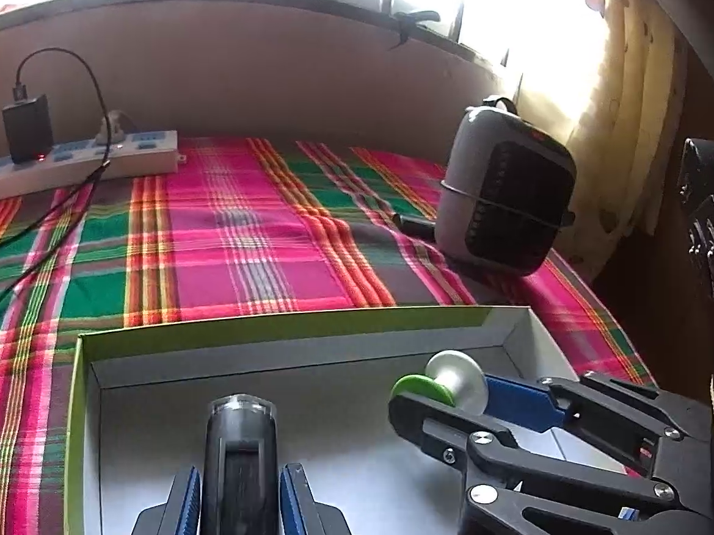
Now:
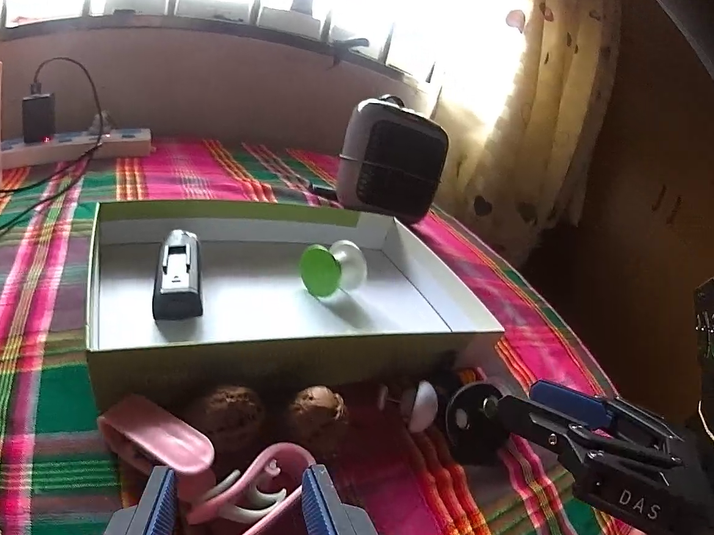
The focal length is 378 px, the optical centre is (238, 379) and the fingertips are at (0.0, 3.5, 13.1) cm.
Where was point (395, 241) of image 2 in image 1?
[524, 339]
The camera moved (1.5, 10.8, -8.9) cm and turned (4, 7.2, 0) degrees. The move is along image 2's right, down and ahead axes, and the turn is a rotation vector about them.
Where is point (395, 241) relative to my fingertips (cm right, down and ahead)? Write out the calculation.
Match in image 1: (524, 339)
Lens distortion: too large to triangulate
Depth ≈ 28.6 cm
Right of the camera ≈ 13.3 cm
Down from the camera ≈ -11.7 cm
From the fingertips = (right, down, depth) - fingertips = (13.3, -11.7, 28.6) - (0.0, 3.5, 13.1) = (13.3, -15.2, 15.5) cm
Between the fingers? no
